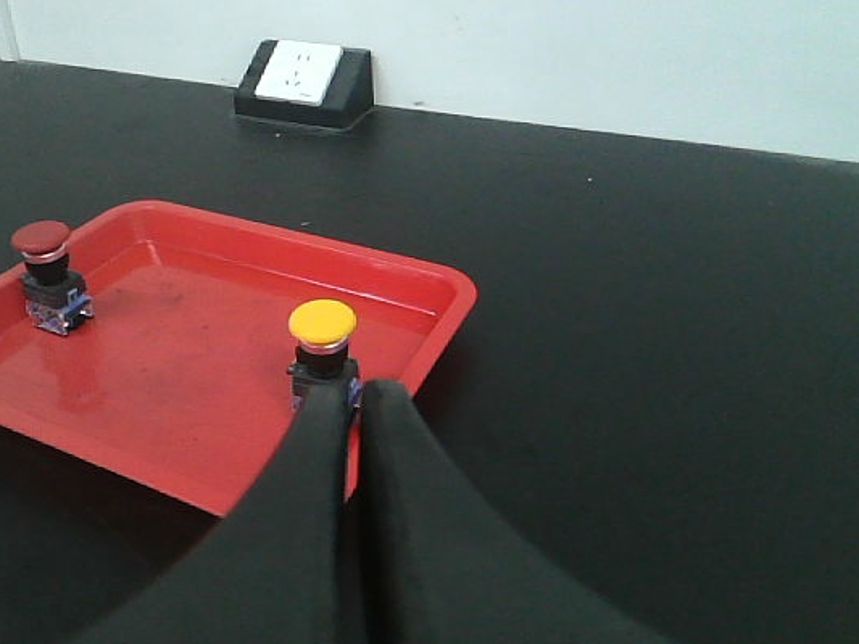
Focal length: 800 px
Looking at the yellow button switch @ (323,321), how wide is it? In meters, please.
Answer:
Roughly 0.038 m
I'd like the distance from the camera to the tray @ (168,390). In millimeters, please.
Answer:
Roughly 522 mm
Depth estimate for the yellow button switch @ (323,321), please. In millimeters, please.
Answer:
Roughly 454 mm
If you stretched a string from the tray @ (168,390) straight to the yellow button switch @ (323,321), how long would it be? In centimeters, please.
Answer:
Roughly 13.3 cm
